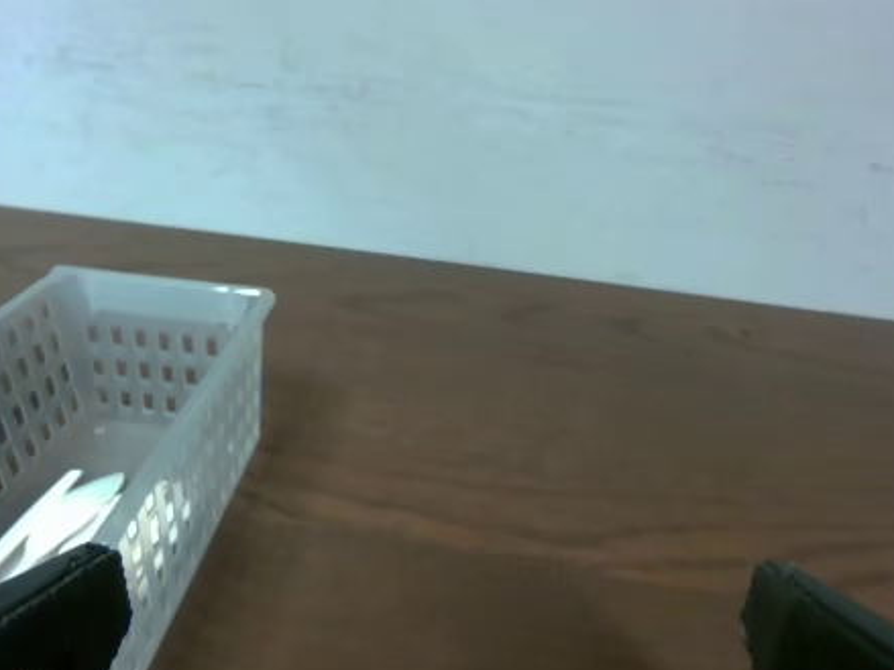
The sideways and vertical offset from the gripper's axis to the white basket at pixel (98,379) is 18.8 cm left and 9.1 cm down.
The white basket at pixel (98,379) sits 33.3 cm from the gripper's fingertips.
